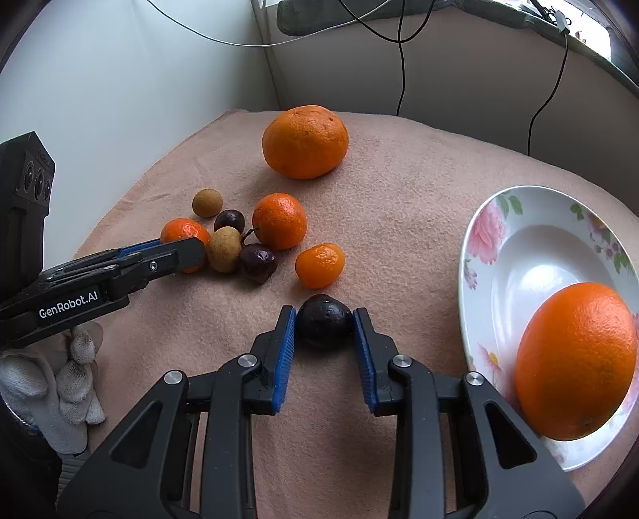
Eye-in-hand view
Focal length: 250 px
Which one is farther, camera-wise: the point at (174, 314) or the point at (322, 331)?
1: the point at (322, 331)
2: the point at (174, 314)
2
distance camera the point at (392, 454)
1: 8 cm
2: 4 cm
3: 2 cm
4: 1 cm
1
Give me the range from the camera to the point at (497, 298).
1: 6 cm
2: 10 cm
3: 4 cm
2
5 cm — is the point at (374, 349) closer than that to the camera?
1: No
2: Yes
1
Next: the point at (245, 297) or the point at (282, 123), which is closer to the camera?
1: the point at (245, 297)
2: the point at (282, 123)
1
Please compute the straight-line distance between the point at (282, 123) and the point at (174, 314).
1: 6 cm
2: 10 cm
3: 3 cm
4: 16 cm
4
